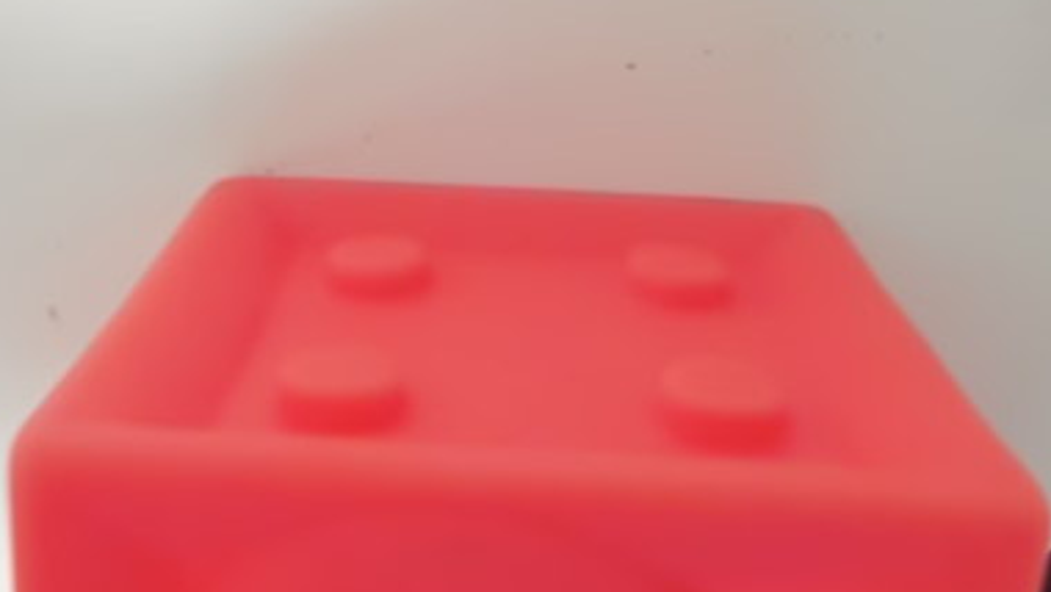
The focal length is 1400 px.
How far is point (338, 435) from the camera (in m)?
0.08
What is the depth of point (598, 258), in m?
0.11
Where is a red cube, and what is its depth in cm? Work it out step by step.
Location: (507, 529)
Edge pixels: (17, 524), (1046, 524)
Size in the image = 1046 − 17 = 1029 px
True size ≈ 5.4 cm
Depth = focal length × true size ÷ size in the image = 1400 × 5.4 ÷ 1029 = 7.3 cm
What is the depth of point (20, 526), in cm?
7.3
